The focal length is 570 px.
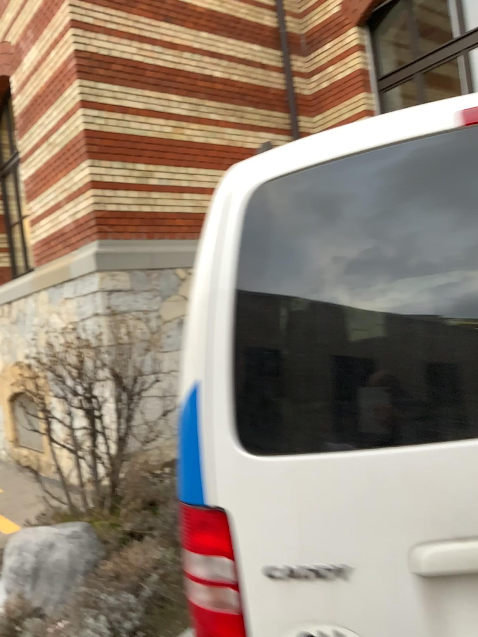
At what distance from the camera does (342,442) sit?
1057 mm

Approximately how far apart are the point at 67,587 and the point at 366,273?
2.59 m

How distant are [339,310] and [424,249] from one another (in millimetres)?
195

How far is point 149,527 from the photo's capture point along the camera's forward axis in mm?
3680

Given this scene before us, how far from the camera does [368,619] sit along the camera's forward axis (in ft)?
3.34

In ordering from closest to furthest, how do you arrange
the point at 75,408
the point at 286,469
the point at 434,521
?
the point at 434,521 < the point at 286,469 < the point at 75,408

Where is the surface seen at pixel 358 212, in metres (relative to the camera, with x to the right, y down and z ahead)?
(0.24, -0.21, 1.12)

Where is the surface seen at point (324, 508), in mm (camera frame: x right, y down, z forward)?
(156, 350, 1046)

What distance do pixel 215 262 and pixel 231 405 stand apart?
31 cm

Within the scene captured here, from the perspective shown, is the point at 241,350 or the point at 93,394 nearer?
the point at 241,350

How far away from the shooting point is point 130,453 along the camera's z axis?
4159 mm

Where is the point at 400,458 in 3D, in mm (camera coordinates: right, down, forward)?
(285, 247, 1003)

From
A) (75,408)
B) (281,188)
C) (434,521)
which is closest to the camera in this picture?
(434,521)

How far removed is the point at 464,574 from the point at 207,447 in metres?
0.52

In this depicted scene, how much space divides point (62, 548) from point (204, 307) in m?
2.46

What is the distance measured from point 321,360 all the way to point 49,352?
2887 mm

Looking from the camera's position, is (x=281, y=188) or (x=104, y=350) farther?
(x=104, y=350)

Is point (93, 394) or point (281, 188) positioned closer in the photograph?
point (281, 188)

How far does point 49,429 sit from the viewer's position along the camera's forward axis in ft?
12.3

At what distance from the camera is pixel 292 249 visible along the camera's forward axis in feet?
3.76

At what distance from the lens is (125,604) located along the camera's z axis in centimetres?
274

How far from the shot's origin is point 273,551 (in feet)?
3.55

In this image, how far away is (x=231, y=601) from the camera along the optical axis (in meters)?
1.13
